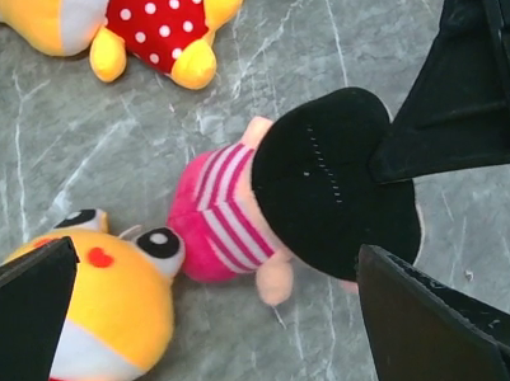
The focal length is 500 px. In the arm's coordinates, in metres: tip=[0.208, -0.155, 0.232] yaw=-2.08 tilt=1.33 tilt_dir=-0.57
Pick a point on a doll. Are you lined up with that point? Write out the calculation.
Doll: pixel (319, 186)
Spot straight below the gripper: (162, 333)
Gap right in the picture ≈ 0.072 m
Gap up in the picture ≈ 0.072 m
Picture right, in the arm's axes = (cos(yaw), sin(yaw)) = (cos(-2.08), sin(-2.08)) = (-0.487, -0.873)
Picture up, in the arm's axes = (-sin(yaw), cos(yaw)) = (0.873, -0.487)
Move = gap right · picture right + gap up · picture up = 0.072 · (-0.487, -0.873) + 0.072 · (0.873, -0.487) = (0.028, -0.098) m
Target = tip + move = (0.208, -0.155) + (0.028, -0.098) = (0.236, -0.253) m
Length of the move = √(0.028² + (-0.098)²) = 0.102 m
Lined up (within 0.02 m)? 0.102 ≥ 0.02, so no
